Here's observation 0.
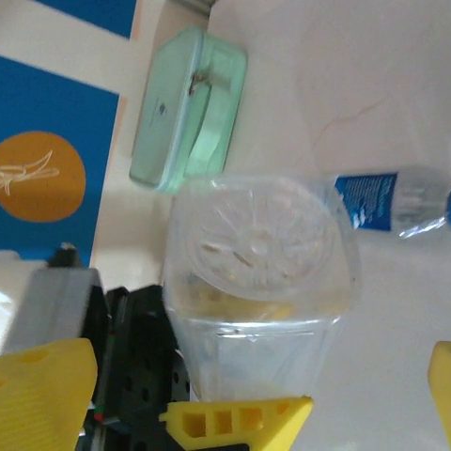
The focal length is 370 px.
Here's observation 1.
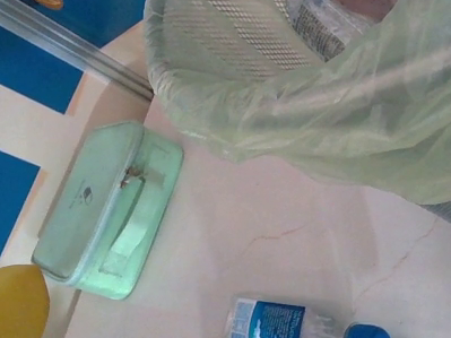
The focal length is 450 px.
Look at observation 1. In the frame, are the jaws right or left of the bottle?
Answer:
left
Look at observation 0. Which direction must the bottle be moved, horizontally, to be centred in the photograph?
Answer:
left
